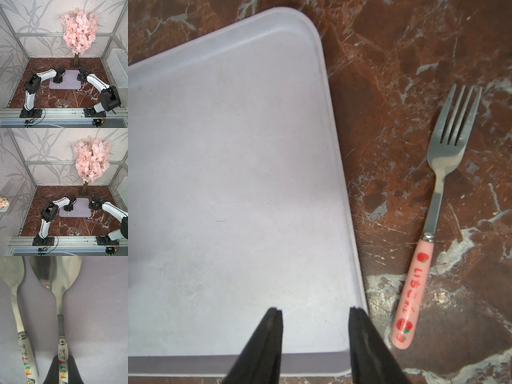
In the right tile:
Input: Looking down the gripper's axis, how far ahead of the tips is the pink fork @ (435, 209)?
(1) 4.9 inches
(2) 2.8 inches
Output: 2
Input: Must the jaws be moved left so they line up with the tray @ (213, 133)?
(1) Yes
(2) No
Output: 1
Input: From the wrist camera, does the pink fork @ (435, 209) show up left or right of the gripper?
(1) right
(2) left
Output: 1
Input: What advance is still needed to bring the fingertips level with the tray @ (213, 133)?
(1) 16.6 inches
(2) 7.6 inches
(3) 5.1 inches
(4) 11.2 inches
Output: 3
